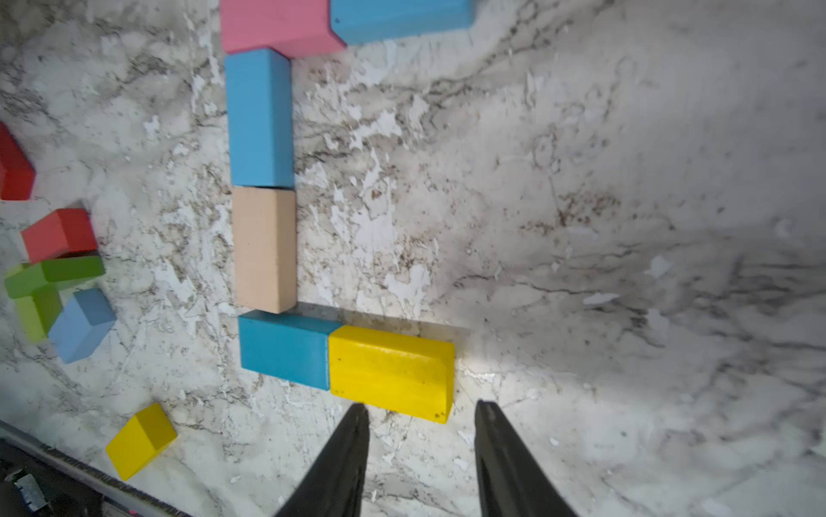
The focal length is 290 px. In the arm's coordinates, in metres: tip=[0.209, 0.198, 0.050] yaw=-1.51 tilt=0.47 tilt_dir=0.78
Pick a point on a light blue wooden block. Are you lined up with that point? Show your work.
Light blue wooden block: at (260, 119)
Where the gripper would land: (439, 374)
Gap right in the picture ~ -0.089 m
Gap up in the picture ~ 0.106 m
Picture right, in the arm's axes = (cos(yaw), sin(yaw)) = (cos(-1.51), sin(-1.51)) = (0.061, -0.998)
Picture up, in the arm's axes = (-sin(yaw), cos(yaw)) = (0.998, 0.061)
Move = gap right * picture right + gap up * picture up = -0.089 * (0.061, -0.998) + 0.106 * (0.998, 0.061) = (0.100, 0.095) m
Goal = tip + move = (0.209, 0.198) + (0.100, 0.095) = (0.309, 0.293) m
Distance to move = sqrt(0.100**2 + 0.095**2) = 0.138 m
Lined up (within 0.02 m)? 0.138 >= 0.02, so no
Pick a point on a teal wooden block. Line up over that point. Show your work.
Teal wooden block: at (286, 349)
Where the gripper would land: (439, 374)
Gap right in the picture ~ -0.082 m
Gap up in the picture ~ -0.002 m
Picture right, in the arm's axes = (cos(yaw), sin(yaw)) = (cos(-1.51), sin(-1.51)) = (0.061, -0.998)
Picture up, in the arm's axes = (-sin(yaw), cos(yaw)) = (0.998, 0.061)
Move = gap right * picture right + gap up * picture up = -0.082 * (0.061, -0.998) + (-0.002) * (0.998, 0.061) = (-0.007, 0.082) m
Goal = tip + move = (0.209, 0.198) + (-0.007, 0.082) = (0.202, 0.280) m
Distance to move = sqrt((-0.007)**2 + 0.082**2) = 0.082 m
Lined up already (within 0.02 m)? 0.082 >= 0.02, so no
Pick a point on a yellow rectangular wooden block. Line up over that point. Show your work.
Yellow rectangular wooden block: at (391, 372)
Where the gripper would land: (439, 374)
Gap right in the picture ~ -0.022 m
Gap up in the picture ~ -0.003 m
Picture right, in the arm's axes = (cos(yaw), sin(yaw)) = (cos(-1.51), sin(-1.51)) = (0.061, -0.998)
Picture up, in the arm's axes = (-sin(yaw), cos(yaw)) = (0.998, 0.061)
Move = gap right * picture right + gap up * picture up = -0.022 * (0.061, -0.998) + (-0.003) * (0.998, 0.061) = (-0.004, 0.022) m
Goal = tip + move = (0.209, 0.198) + (-0.004, 0.022) = (0.205, 0.220) m
Distance to move = sqrt((-0.004)**2 + 0.022**2) = 0.022 m
Lined up already (within 0.02 m)? 0.022 >= 0.02, so no
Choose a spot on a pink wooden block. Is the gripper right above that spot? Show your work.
Pink wooden block: at (277, 25)
Where the gripper would land: (439, 374)
Gap right in the picture ~ -0.075 m
Gap up in the picture ~ 0.140 m
Picture right, in the arm's axes = (cos(yaw), sin(yaw)) = (cos(-1.51), sin(-1.51)) = (0.061, -0.998)
Picture up, in the arm's axes = (-sin(yaw), cos(yaw)) = (0.998, 0.061)
Move = gap right * picture right + gap up * picture up = -0.075 * (0.061, -0.998) + 0.140 * (0.998, 0.061) = (0.135, 0.083) m
Goal = tip + move = (0.209, 0.198) + (0.135, 0.083) = (0.344, 0.281) m
Distance to move = sqrt(0.135**2 + 0.083**2) = 0.158 m
Lined up (within 0.02 m)? 0.158 >= 0.02, so no
